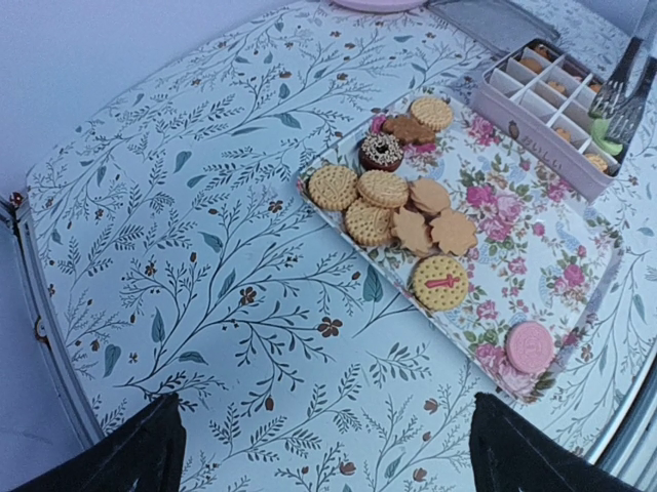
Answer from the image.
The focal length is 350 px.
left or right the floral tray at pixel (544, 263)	right
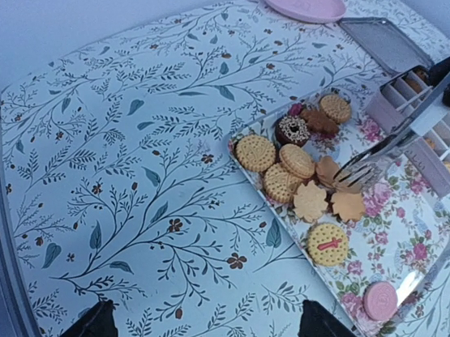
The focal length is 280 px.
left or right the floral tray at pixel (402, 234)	right
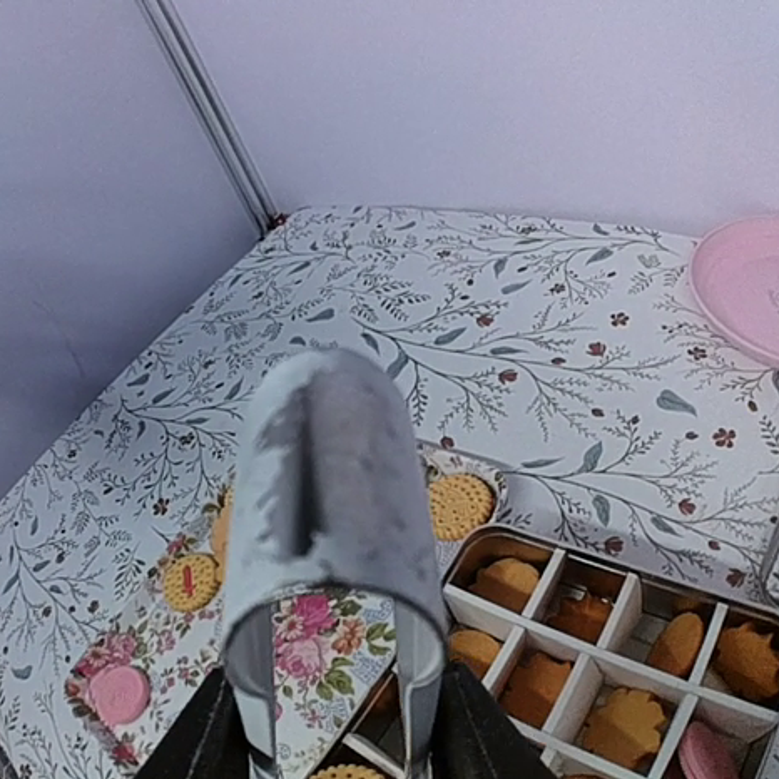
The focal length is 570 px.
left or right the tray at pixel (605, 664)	right
